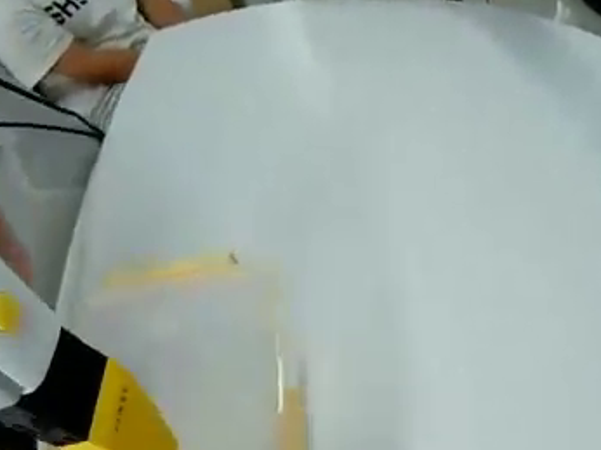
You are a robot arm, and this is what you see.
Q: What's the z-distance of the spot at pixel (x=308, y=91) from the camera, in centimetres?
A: about 34.5 centimetres
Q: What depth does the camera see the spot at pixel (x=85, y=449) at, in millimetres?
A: about 73 millimetres
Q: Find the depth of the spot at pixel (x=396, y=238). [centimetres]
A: about 24.4 centimetres
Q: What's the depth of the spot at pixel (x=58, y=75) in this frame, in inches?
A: about 23.2 inches
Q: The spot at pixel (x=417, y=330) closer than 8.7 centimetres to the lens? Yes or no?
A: no
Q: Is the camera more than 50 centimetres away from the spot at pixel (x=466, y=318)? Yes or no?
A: no
